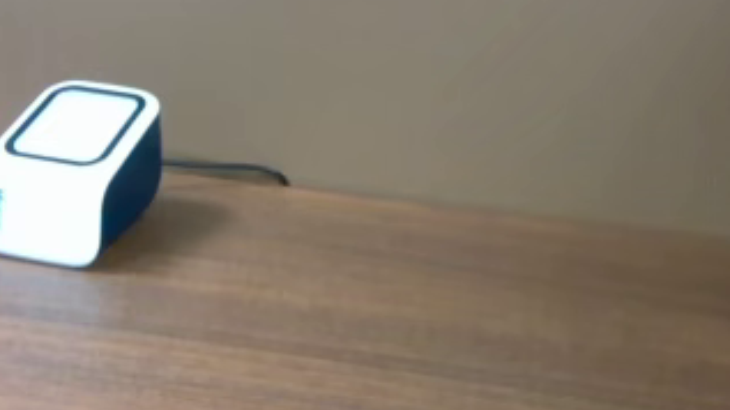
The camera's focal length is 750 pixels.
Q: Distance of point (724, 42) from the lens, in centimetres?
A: 56.1 cm.
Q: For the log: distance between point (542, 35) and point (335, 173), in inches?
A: 8.2 in.
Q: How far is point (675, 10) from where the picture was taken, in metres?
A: 0.556 m.
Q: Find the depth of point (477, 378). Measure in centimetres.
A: 42.0 cm.
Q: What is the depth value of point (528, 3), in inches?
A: 22.4 in.
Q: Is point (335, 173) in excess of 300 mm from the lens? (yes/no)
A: Yes.
